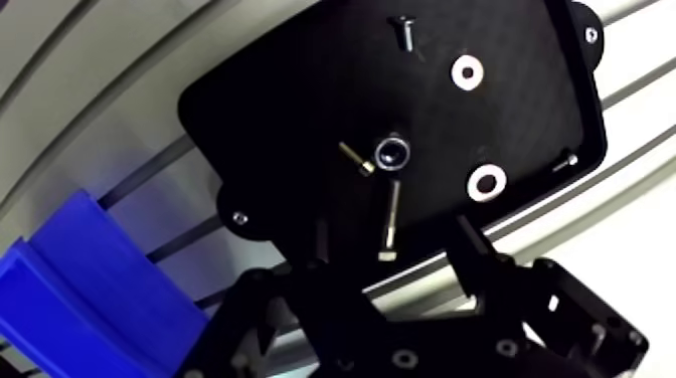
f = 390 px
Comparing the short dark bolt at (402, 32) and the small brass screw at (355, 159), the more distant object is the small brass screw.
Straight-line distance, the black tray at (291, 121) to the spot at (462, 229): 0.10 m.
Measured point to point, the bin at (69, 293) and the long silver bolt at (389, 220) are 0.18 m apart.
